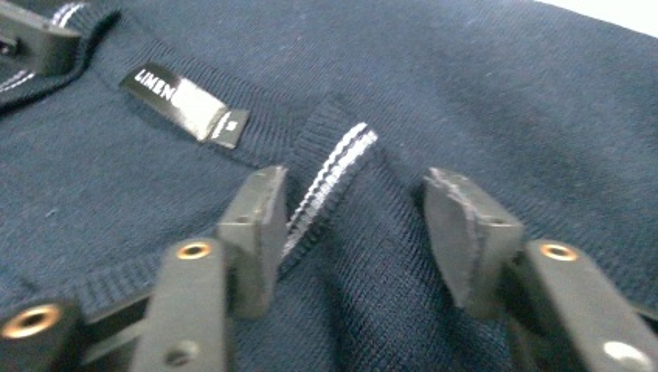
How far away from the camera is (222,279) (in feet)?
0.198

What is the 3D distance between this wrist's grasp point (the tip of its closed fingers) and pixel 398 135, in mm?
27

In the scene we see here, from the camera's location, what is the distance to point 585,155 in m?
0.101

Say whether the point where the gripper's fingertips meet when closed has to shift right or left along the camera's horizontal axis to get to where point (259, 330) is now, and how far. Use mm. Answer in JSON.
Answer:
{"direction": "left", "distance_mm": 26}

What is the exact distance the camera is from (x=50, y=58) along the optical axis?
0.144 metres

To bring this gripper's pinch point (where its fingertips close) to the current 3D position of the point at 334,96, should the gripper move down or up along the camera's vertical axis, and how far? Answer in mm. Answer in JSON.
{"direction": "up", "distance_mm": 39}

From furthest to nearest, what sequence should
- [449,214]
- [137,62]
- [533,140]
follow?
[137,62], [533,140], [449,214]

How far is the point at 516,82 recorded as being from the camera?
0.398 ft

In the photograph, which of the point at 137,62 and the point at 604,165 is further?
the point at 137,62

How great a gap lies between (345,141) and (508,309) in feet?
0.197

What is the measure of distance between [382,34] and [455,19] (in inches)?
1.27

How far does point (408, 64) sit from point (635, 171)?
82 mm

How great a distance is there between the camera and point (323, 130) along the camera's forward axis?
10.7 centimetres

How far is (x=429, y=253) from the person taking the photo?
90mm

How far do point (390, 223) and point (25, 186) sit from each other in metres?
0.123

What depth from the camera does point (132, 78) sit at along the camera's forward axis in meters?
0.142

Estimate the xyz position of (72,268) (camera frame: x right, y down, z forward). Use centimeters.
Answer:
(-7.3, 2.4, 9.5)

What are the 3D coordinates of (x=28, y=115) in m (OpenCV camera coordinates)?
(-0.127, -0.030, 0.142)

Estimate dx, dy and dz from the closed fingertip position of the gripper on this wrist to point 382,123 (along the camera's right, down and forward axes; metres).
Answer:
(0.010, -0.028, 0.003)

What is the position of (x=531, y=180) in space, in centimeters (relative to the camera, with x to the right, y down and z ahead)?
(6.2, -0.2, 10.3)

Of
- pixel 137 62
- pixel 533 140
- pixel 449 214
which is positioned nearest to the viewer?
pixel 449 214

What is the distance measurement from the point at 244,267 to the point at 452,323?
0.053 meters

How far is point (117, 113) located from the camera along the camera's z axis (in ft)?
0.460

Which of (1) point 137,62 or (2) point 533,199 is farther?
(1) point 137,62

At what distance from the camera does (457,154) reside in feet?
0.363

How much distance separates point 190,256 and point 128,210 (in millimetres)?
52

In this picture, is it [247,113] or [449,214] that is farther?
[247,113]
